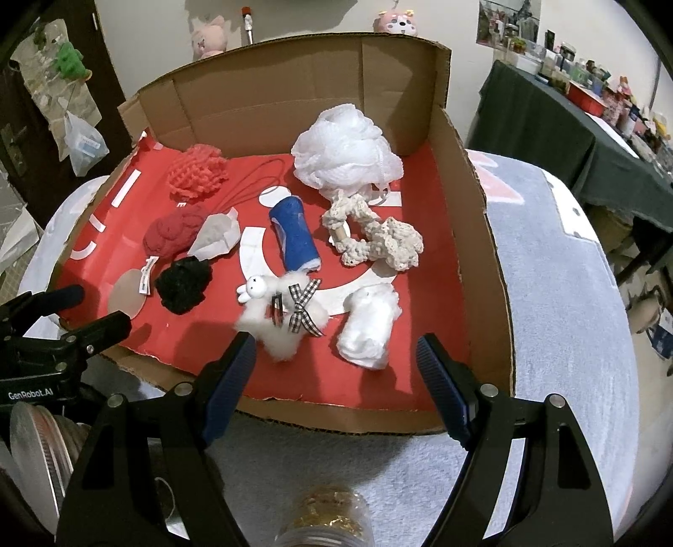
Before I pick it up, is the blue roll wider than 2 inches? (yes/no)
No
Need to know the nearer one: the red knitted ball at (x=197, y=173) or the fluffy white toy at (x=281, y=342). Answer in a sentence.
Between the red knitted ball at (x=197, y=173) and the fluffy white toy at (x=281, y=342), the lens is nearest to the fluffy white toy.
Report the point-to-point distance between the blue roll at (x=300, y=253) and the red knitted ball at (x=197, y=173). Answer in a sentence.
The Euclidean distance from the blue roll at (x=300, y=253) to the red knitted ball at (x=197, y=173) measures 5.8 inches.
